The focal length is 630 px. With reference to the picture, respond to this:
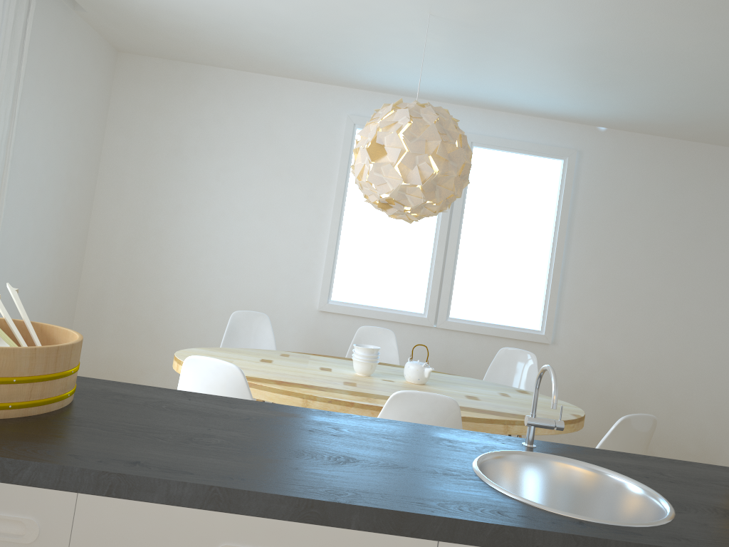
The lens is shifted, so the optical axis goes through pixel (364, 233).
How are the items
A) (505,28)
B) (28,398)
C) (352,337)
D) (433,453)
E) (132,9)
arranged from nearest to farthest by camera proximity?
(28,398), (433,453), (505,28), (132,9), (352,337)

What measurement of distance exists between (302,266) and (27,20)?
2509mm

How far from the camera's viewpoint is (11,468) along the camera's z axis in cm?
103

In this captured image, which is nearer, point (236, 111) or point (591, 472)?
point (591, 472)

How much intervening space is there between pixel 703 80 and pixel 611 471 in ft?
10.2

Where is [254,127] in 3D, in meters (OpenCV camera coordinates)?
(-0.88, -0.85, 5.05)

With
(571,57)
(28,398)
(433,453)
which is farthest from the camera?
(571,57)

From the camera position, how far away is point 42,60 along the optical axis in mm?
3885

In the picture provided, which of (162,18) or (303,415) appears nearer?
(303,415)

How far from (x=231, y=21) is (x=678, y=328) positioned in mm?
4156

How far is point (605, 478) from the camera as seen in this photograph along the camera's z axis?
4.77ft

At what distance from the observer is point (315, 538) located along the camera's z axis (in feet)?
3.42

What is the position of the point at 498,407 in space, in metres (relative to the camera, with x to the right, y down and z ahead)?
(0.67, 0.86, 3.13)

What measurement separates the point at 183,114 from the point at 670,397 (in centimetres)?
454

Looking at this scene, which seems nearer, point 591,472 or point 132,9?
point 591,472

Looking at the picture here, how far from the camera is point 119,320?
496 cm

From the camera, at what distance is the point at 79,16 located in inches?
169

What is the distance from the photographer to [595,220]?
5130 mm

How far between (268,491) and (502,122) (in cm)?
448

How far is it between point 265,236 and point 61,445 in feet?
12.9

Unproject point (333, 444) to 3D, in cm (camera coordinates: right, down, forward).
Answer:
(-7, 46, 136)

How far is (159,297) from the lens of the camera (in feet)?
16.3

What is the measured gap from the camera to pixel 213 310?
4.99 meters
